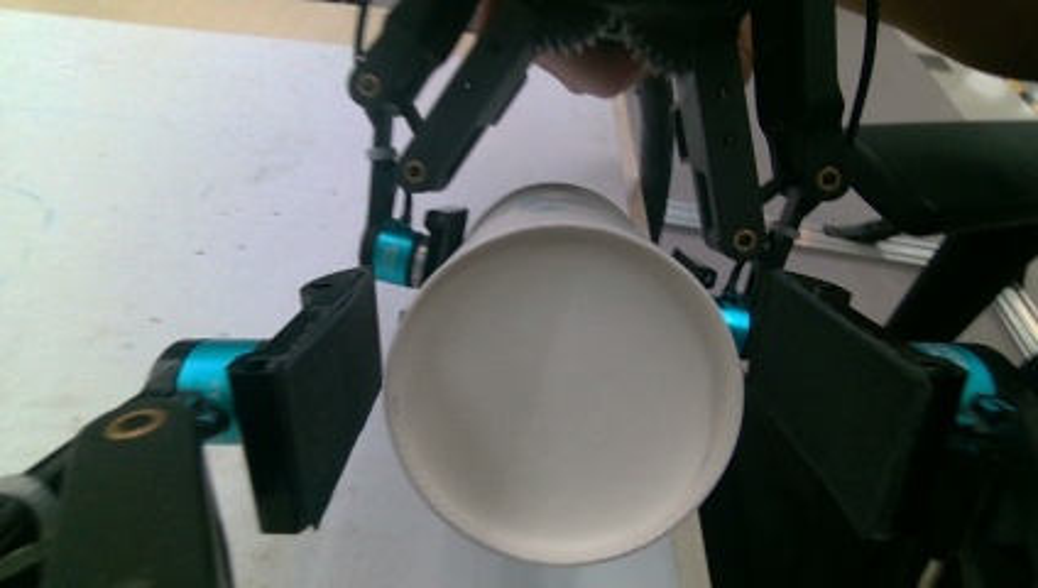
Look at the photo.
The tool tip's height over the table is four inches.
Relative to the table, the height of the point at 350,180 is zero inches.
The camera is eight inches above the table.
